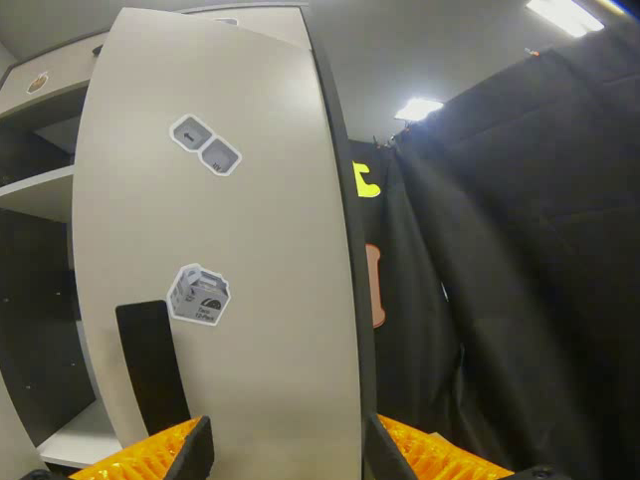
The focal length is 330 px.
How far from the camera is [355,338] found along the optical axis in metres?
0.315

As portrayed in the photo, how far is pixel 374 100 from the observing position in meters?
1.683

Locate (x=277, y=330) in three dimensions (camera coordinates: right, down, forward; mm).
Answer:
(-39, 93, 278)

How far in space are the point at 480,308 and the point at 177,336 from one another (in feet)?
3.546

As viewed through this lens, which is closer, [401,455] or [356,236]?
[401,455]

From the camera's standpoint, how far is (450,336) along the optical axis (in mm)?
1132

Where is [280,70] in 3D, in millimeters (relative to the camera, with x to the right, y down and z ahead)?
(-40, -233, 330)

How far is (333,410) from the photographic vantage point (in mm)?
291

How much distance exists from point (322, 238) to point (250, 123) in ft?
0.498

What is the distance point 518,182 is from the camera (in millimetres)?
901

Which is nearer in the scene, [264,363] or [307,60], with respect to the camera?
[264,363]

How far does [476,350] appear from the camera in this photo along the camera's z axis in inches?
40.00

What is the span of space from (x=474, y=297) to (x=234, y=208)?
105.3 cm

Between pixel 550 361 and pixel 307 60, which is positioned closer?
pixel 307 60

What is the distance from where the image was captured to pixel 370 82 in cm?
166.5

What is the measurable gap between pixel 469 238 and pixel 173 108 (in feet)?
3.686

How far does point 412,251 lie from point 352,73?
1238mm

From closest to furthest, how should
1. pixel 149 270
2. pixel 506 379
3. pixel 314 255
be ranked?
pixel 149 270, pixel 314 255, pixel 506 379

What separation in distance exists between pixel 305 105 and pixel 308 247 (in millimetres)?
185

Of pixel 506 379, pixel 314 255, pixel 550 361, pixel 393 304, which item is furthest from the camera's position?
pixel 393 304

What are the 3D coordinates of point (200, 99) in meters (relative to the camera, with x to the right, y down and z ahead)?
(-0.115, -0.169, 0.281)

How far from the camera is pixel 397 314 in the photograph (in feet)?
3.809

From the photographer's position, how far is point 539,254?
0.835 meters
